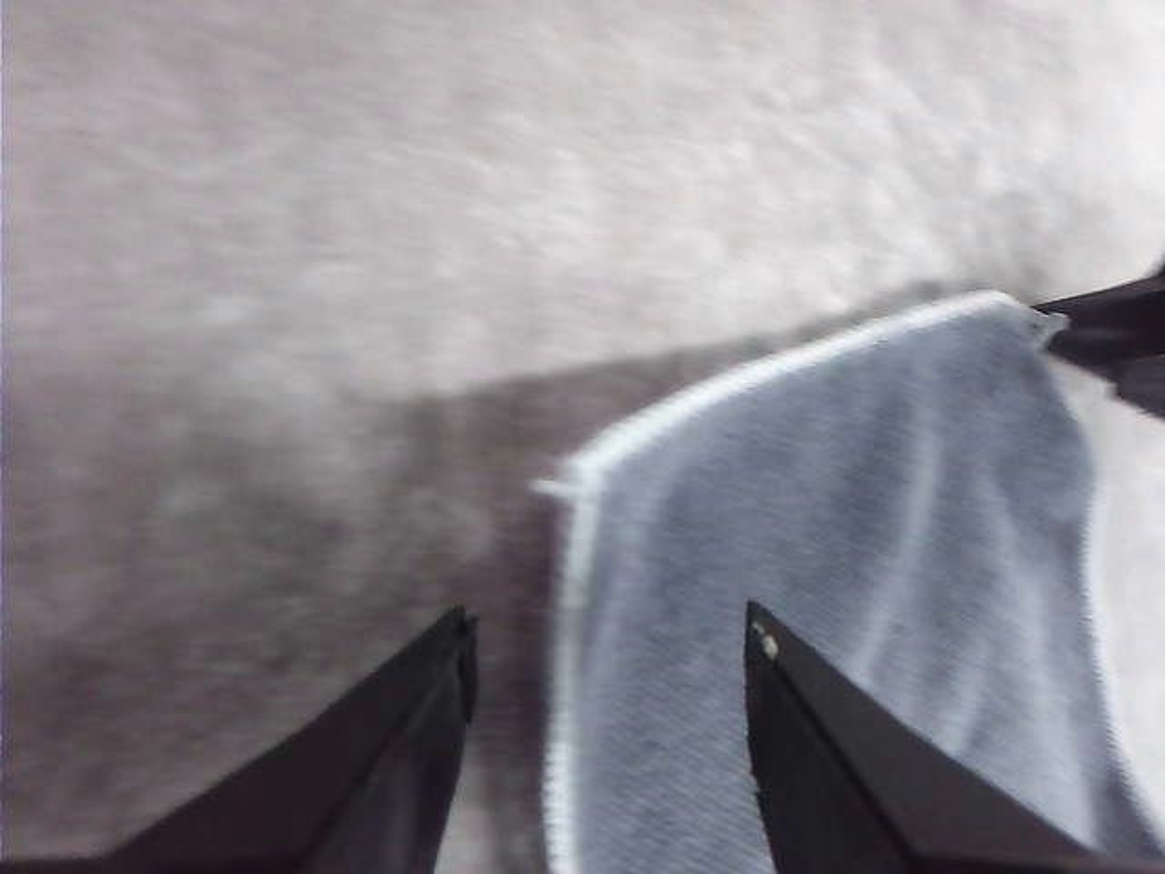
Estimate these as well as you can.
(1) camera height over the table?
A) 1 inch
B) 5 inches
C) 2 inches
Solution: B) 5 inches
